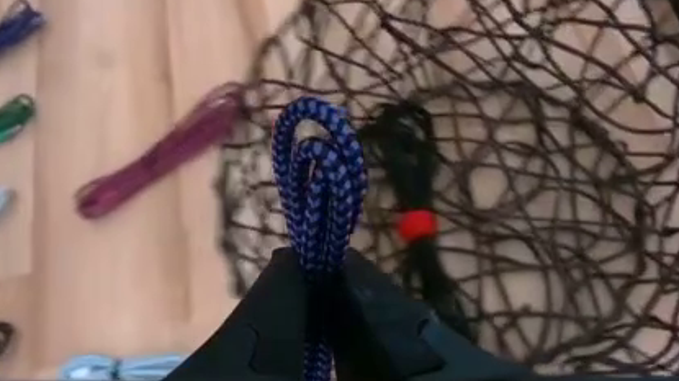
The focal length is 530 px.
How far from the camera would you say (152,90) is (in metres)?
0.46

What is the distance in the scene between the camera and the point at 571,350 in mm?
357

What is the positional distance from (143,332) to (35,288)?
108mm

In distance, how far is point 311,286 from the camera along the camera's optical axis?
9.6cm

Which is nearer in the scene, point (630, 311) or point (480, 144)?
point (630, 311)

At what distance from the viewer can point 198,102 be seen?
0.45 meters

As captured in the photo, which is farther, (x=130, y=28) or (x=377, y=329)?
(x=130, y=28)

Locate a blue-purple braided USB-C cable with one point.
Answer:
[318,175]

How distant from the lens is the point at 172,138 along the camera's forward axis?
43.3cm

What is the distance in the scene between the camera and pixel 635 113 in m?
0.40

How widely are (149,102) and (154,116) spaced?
0.64 inches

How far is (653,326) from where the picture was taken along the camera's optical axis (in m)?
0.36

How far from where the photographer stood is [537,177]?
392 millimetres

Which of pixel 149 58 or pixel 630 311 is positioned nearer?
pixel 630 311

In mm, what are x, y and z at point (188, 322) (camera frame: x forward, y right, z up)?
(393, -113, -100)

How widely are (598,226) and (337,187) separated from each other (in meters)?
0.33

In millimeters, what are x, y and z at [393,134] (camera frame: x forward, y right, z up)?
(401, 38, 41)

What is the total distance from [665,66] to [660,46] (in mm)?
16
